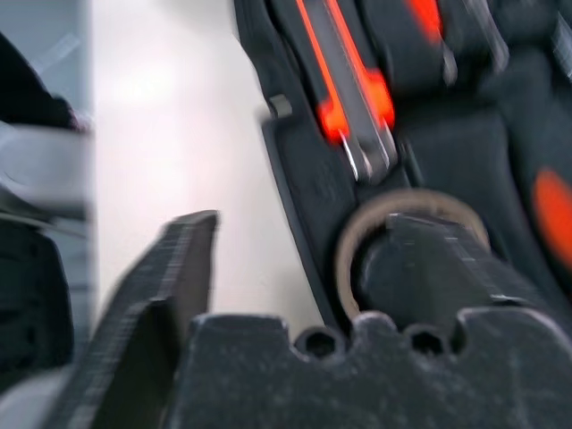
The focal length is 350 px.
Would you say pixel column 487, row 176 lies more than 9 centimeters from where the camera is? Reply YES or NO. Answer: YES.
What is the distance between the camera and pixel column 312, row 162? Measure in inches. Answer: Approximately 5.6 inches.
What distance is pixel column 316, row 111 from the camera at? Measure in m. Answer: Approximately 0.148 meters.
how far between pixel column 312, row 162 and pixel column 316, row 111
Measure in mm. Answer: Approximately 23 millimeters.
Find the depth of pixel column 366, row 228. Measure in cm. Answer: Approximately 12.6 centimeters.
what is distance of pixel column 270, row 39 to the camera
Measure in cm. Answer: Approximately 15.7 centimeters.
